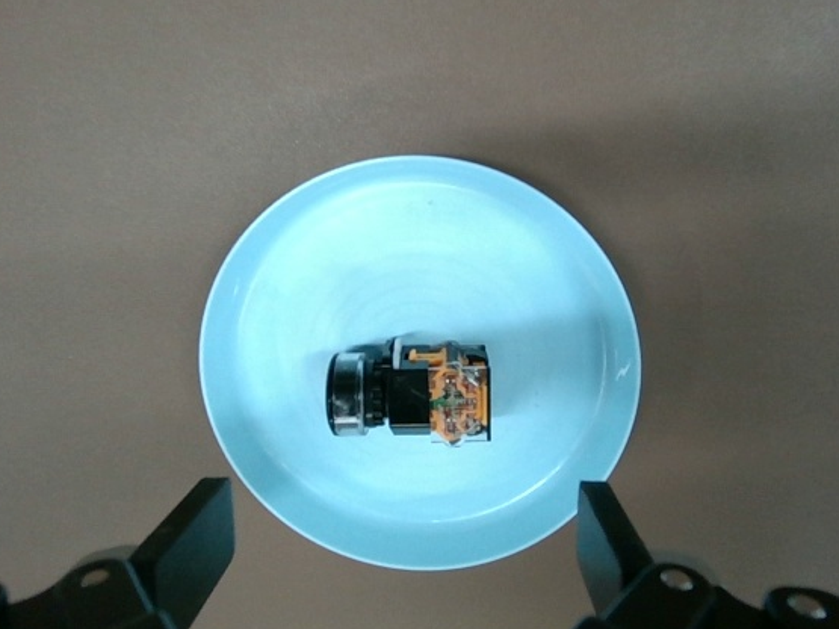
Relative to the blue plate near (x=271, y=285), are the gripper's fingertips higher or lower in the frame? Lower
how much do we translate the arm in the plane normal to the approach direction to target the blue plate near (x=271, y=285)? 2.5 inches left, 2.2 inches up
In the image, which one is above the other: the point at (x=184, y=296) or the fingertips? The point at (x=184, y=296)
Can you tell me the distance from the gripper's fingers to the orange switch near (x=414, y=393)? About 2.9 inches
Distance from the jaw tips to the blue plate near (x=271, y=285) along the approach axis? About 3.8 inches
